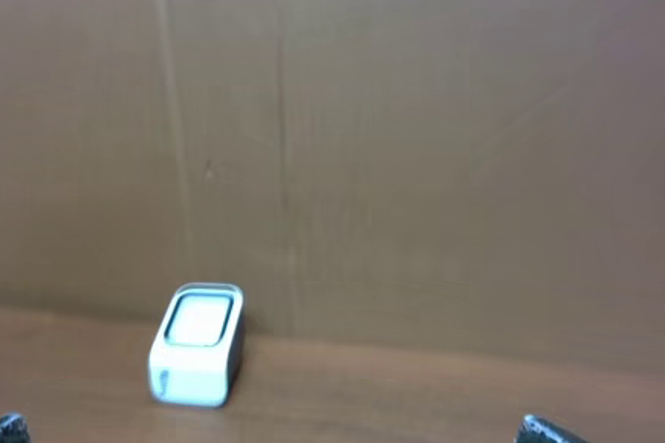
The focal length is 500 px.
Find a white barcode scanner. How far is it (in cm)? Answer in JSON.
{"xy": [197, 349], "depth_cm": 54.8}
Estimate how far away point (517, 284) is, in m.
0.571
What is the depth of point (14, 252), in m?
0.799
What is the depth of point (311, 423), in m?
0.516
